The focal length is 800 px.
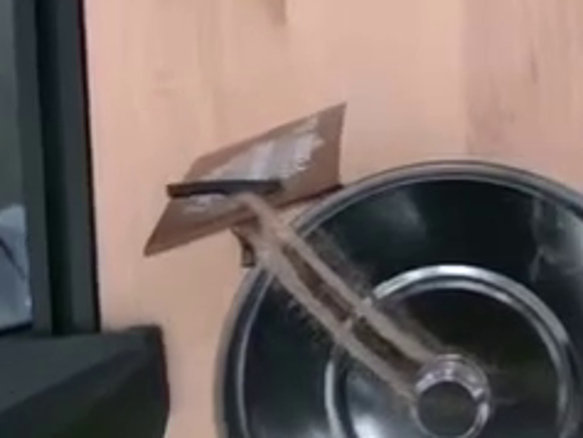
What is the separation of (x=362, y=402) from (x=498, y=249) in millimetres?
31

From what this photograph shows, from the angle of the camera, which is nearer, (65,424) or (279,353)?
(65,424)

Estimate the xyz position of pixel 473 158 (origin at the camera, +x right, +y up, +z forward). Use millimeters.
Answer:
(47, 15, 201)

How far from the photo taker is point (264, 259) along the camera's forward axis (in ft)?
0.414

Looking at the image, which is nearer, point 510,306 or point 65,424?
point 65,424

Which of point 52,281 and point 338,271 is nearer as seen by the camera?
point 338,271

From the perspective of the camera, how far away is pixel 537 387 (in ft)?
0.371

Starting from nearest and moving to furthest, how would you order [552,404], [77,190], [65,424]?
[65,424], [552,404], [77,190]

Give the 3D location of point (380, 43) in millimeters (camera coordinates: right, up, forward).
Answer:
(23, 45, 205)

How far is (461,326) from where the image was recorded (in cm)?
11.7

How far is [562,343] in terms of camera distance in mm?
112

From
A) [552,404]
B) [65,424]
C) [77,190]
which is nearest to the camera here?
[65,424]

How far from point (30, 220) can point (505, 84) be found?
5.18 inches

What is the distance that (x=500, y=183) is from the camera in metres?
0.115

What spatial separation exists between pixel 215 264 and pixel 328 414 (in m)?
0.099

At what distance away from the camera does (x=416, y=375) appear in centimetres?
11.8

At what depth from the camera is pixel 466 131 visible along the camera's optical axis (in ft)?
0.658

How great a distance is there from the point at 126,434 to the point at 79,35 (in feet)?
0.498

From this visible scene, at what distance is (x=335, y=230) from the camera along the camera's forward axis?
124mm

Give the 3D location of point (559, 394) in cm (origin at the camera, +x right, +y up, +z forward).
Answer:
(3.9, -2.6, 11.2)

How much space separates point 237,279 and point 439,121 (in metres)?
0.067

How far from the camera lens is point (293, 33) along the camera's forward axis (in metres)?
0.209
